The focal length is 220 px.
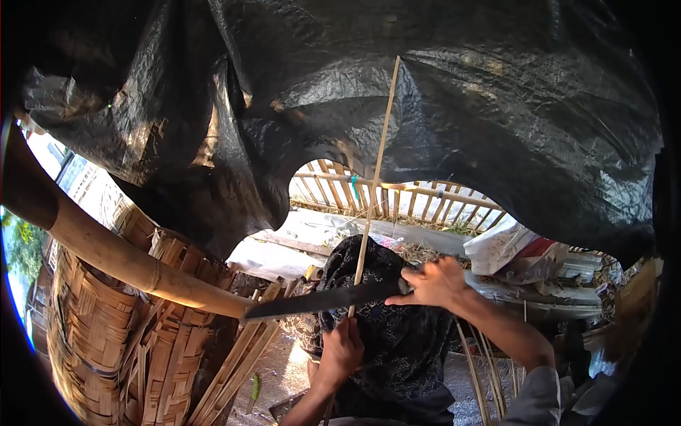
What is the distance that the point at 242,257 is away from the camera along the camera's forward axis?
4.592ft

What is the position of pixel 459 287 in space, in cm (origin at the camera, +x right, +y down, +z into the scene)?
(20.0, 13.5, 29.5)

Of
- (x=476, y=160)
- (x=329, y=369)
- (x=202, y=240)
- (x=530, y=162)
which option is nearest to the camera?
(x=329, y=369)

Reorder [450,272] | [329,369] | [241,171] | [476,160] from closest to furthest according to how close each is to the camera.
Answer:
1. [329,369]
2. [450,272]
3. [476,160]
4. [241,171]

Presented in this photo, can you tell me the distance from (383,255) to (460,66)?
0.569 metres

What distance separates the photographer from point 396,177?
851 millimetres

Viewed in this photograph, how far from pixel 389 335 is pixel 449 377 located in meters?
0.371

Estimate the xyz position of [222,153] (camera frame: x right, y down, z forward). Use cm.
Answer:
(-52.1, -22.9, 87.7)

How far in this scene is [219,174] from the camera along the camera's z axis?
98.3cm

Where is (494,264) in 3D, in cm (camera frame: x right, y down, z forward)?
(85.3, 32.7, 91.5)

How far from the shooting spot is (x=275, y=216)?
38.69 inches

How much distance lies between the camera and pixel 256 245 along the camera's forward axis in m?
1.537

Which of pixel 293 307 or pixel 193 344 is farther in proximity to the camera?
pixel 193 344

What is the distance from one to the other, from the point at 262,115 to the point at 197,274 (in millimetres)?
644

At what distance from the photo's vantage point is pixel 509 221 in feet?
2.740

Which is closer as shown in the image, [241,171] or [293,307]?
[293,307]

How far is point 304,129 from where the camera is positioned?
0.933 m

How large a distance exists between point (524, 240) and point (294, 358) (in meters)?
1.049

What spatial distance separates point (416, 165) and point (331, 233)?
820mm

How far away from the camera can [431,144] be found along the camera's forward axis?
758mm

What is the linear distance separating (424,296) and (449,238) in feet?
3.396

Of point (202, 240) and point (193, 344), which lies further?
point (202, 240)

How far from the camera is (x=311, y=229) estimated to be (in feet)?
5.024
